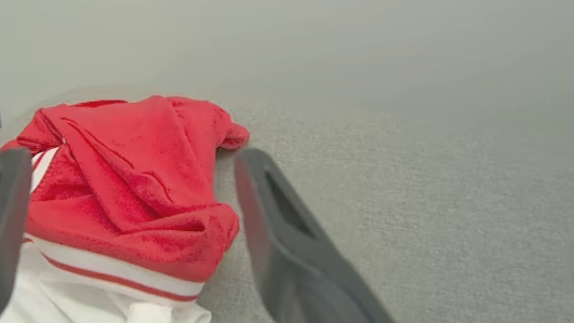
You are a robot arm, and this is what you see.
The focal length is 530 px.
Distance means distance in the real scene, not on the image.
Going straight from point <312, 51> to point <125, 242> covers 0.585 metres.
Looking through the camera, the garment at pixel <118, 186> is about 0.280 metres away.
From the camera's viewpoint, the closer of point <168, 283> and point <312, 51> is point <168, 283>.
From the viewpoint of this photo, point <303, 140> is 0.428 metres away.
Between point <571, 24> and point <125, 242>, the one more in the foreground is point <125, 242>.
Measured from the camera, the closer of point <130, 233> and point <501, 299> is point <130, 233>.
